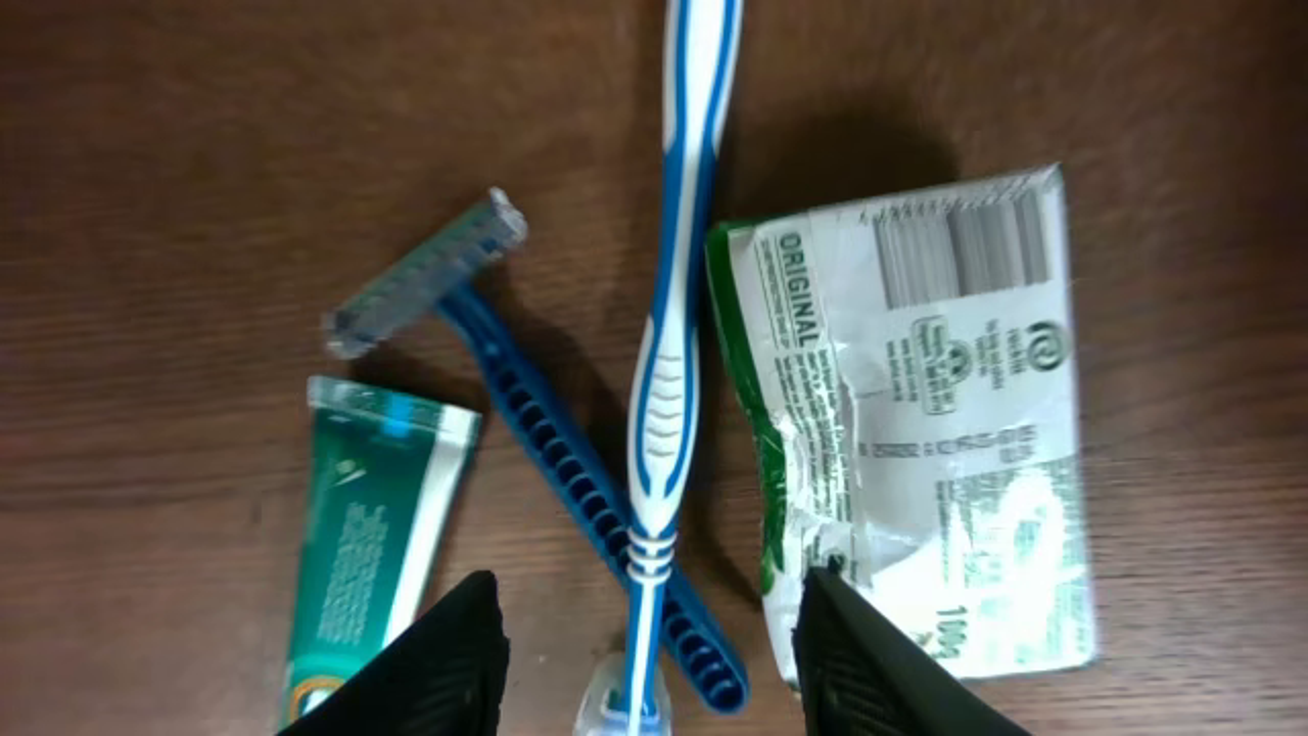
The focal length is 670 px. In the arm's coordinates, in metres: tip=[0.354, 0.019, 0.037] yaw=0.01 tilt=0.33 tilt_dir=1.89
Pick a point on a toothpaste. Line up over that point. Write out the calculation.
Toothpaste: at (393, 438)
Where the gripper would land: (670, 522)
Gap right in the image ≈ -0.059 m
Gap up in the image ≈ 0.013 m
Image right, in the arm's axes = (cos(yaw), sin(yaw)) = (cos(0.01), sin(0.01)) = (1.000, 0.010)
Image up, in the arm's axes = (-sin(yaw), cos(yaw)) = (-0.010, 1.000)
Move = gap right × image right + gap up × image up = -0.059 × (1.000, 0.010) + 0.013 × (-0.010, 1.000) = (-0.059, 0.012) m
Goal = tip + move = (0.354, 0.019) + (-0.059, 0.012) = (0.295, 0.031) m
Length of the move = √((-0.059)² + 0.012²) = 0.060 m
Already lined up (within 0.02 m)? 0.060 ≥ 0.02, so no
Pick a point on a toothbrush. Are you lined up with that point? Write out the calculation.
Toothbrush: at (702, 31)
Where the gripper would land: (670, 522)
Gap right in the image ≈ 0.004 m
Gap up in the image ≈ 0.090 m
Image right, in the arm's axes = (cos(yaw), sin(yaw)) = (cos(0.01), sin(0.01)) = (1.000, 0.010)
Image up, in the arm's axes = (-sin(yaw), cos(yaw)) = (-0.010, 1.000)
Move = gap right × image right + gap up × image up = 0.004 × (1.000, 0.010) + 0.090 × (-0.010, 1.000) = (0.003, 0.090) m
Goal = tip + move = (0.354, 0.019) + (0.003, 0.090) = (0.357, 0.109) m
Length of the move = √(0.003² + 0.090²) = 0.090 m
Lined up (within 0.02 m)? 0.090 ≥ 0.02, so no
